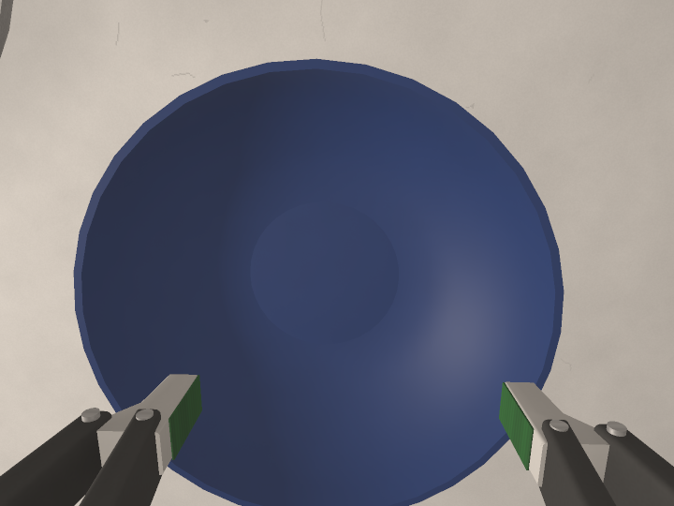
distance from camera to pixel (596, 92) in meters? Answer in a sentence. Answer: The z-distance from the camera to pixel (596, 92) is 0.197 metres.
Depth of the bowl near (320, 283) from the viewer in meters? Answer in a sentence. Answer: The bowl near (320, 283) is at a depth of 0.222 metres.
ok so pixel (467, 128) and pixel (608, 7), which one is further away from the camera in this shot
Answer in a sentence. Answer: Of pixel (467, 128) and pixel (608, 7), the one with the larger depth is pixel (608, 7).
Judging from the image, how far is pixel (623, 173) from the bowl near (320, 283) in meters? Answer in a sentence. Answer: The real-world distance between pixel (623, 173) and the bowl near (320, 283) is approximately 0.150 metres.
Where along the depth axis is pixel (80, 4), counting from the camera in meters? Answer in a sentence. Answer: Pixel (80, 4) is at a depth of 0.198 metres.
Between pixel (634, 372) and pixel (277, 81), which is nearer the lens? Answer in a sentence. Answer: Pixel (277, 81) and pixel (634, 372) differ in depth, and the closer of them is pixel (277, 81).
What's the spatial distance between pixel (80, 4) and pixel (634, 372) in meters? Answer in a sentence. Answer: The distance separating pixel (80, 4) and pixel (634, 372) is roughly 0.318 metres.
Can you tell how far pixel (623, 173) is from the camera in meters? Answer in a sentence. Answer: Along the camera's viewing axis, pixel (623, 173) is 0.205 metres out.
